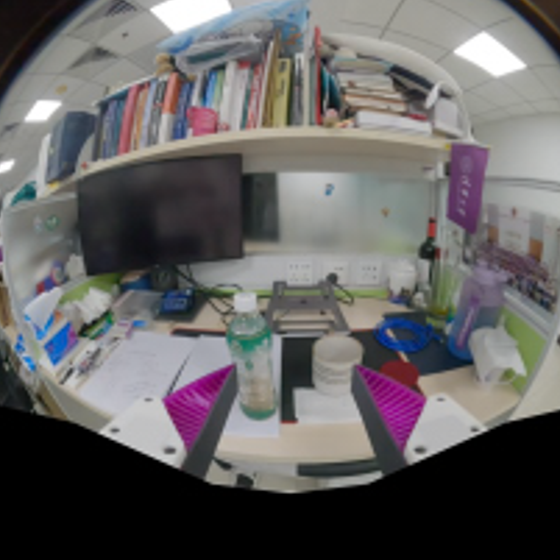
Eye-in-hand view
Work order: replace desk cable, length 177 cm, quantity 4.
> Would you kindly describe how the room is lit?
Brightly, by ceiling light panels
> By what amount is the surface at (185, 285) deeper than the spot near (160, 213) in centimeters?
18.4
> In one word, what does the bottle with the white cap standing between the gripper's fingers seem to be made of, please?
Plastic
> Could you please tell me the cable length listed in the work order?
177 cm
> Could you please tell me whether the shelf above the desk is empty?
No, the shelf is filled with books and other items.
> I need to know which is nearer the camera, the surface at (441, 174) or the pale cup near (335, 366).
pale cup near (335, 366)
